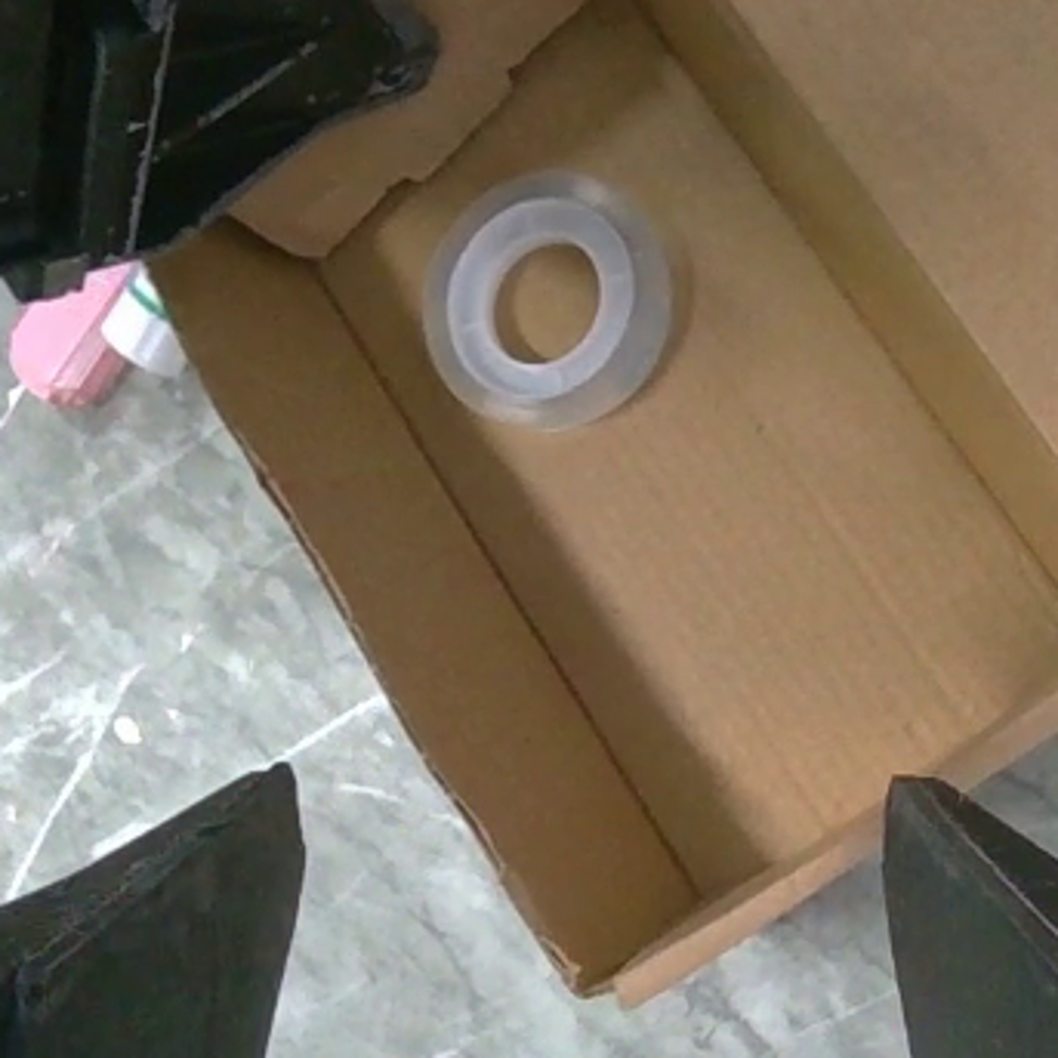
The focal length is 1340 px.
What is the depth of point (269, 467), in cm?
25.2
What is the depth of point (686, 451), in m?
0.26
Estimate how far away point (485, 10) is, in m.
0.25
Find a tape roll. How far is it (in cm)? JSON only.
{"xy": [541, 214], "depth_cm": 27.0}
